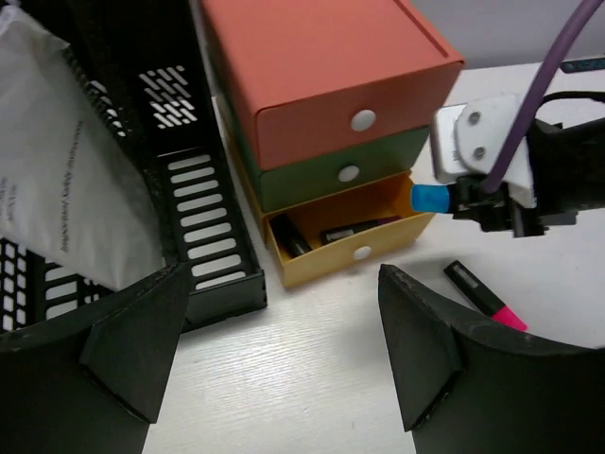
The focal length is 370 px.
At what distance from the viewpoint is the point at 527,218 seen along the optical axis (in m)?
0.234

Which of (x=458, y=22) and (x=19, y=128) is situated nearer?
(x=19, y=128)

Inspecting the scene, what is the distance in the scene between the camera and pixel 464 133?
0.663 ft

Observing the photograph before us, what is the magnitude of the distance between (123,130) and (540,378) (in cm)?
49.3

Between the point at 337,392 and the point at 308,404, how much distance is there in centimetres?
3.1

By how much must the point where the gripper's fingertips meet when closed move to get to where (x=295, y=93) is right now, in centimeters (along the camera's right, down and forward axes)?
(0.5, -12.1, 13.2)

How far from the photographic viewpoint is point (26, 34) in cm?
26.5

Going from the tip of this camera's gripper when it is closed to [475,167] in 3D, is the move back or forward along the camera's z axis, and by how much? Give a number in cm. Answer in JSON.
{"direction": "forward", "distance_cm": 5.1}

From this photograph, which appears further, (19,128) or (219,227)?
(219,227)

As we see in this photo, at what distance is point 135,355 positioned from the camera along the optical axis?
0.102 metres

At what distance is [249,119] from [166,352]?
0.212 meters

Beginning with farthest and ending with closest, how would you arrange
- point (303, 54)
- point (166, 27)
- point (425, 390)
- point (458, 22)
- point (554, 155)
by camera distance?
point (458, 22), point (166, 27), point (303, 54), point (554, 155), point (425, 390)

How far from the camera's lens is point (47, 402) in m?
0.066

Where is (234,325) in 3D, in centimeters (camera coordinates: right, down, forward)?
(-6.7, 10.5, 41.0)

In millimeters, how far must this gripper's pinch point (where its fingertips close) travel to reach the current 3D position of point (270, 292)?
288

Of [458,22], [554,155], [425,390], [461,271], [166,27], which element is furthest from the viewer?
[458,22]

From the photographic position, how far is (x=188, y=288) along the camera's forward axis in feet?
0.498

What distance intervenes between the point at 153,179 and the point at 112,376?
384 mm

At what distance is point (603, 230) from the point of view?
49.1 centimetres

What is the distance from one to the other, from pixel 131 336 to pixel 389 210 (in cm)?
43.1

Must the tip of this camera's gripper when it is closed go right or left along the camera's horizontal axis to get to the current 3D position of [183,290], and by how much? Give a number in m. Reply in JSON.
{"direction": "left", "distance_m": 0.038}

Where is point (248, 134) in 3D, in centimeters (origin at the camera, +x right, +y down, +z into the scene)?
(-4.1, -8.3, 32.0)

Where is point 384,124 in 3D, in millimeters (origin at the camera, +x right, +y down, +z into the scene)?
(81, -97, 338)

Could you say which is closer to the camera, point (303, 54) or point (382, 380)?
point (303, 54)

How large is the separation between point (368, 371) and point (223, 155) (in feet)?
0.972

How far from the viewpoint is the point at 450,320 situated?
8.7 centimetres

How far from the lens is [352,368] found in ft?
1.286
